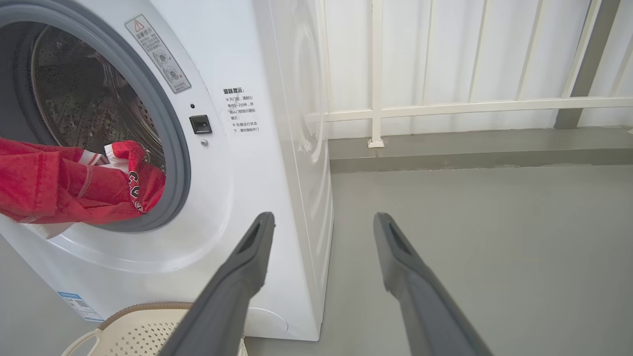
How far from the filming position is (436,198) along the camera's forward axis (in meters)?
0.93

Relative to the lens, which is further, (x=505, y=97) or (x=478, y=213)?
(x=505, y=97)

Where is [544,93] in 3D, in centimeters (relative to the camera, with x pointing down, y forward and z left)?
(-40.1, 118.1, -107.3)

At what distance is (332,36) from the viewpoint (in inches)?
45.33

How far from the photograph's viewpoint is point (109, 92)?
66.5 centimetres

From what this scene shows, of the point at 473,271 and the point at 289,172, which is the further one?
the point at 473,271

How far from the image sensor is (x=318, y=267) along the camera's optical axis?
0.50m

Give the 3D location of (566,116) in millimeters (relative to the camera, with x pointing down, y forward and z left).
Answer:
(-300, 1198, -1213)

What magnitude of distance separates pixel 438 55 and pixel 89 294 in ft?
4.76

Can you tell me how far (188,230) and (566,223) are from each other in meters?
1.03

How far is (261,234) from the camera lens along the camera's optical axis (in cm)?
8.8

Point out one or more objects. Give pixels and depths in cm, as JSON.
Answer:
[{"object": "basket", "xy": [138, 327], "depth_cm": 47.3}]

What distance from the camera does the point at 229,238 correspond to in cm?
36.7

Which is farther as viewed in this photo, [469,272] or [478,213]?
[478,213]

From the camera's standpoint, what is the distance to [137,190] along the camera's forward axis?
38.1cm

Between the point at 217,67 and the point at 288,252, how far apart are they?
252 millimetres

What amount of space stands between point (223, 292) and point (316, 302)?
448 millimetres

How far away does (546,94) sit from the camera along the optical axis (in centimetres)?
118.5
